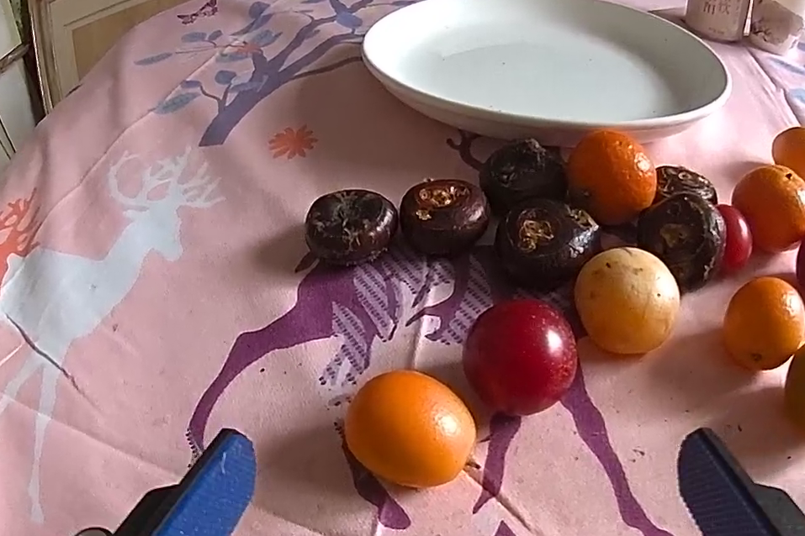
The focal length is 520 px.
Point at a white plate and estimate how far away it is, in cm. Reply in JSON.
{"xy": [503, 61], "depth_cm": 36.0}
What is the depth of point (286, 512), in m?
0.155
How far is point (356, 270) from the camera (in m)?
0.230
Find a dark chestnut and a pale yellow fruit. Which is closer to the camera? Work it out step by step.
Dark chestnut: pixel (442, 218), depth ≈ 22.5 cm
Pale yellow fruit: pixel (624, 289), depth ≈ 18.2 cm
Compare the depths: 18.2 < 22.5
Answer: pale yellow fruit
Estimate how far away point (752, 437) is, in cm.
16.8
